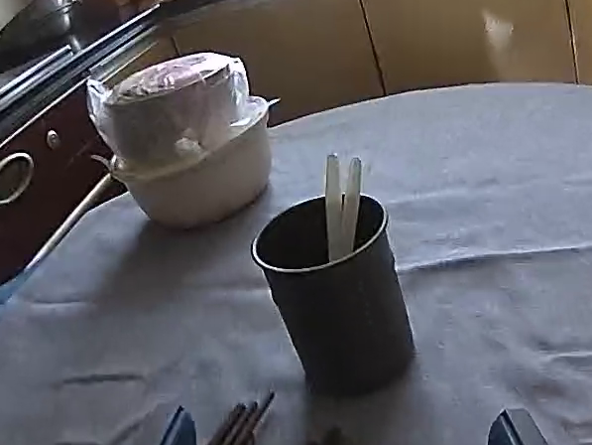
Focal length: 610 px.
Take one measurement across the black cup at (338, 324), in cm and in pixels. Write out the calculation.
Physical span ~ 12.5 cm
Edges: (311, 200), (354, 395)
Apparent span = sqrt((354 - 311)**2 + (395 - 200)**2) = 200 px
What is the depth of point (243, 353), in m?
0.439
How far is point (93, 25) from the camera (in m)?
1.552
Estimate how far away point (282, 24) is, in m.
1.226
